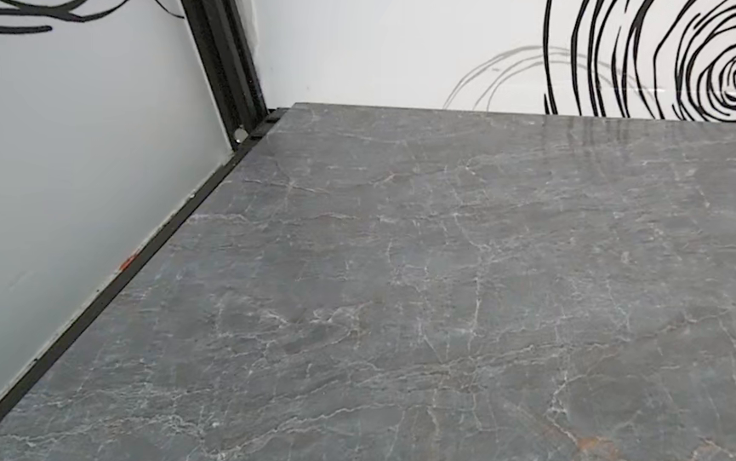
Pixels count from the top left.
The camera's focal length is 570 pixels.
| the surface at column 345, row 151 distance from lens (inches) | 17.5 |
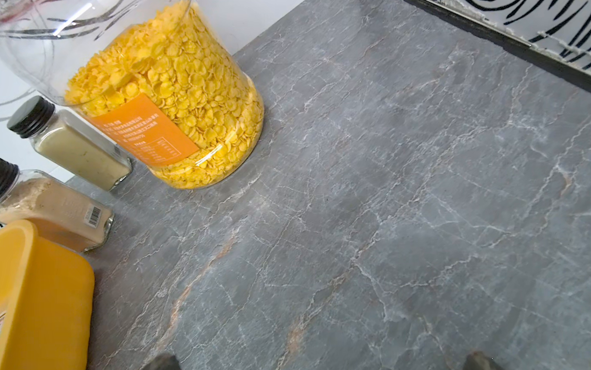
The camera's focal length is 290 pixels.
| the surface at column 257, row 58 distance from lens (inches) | 15.7 |
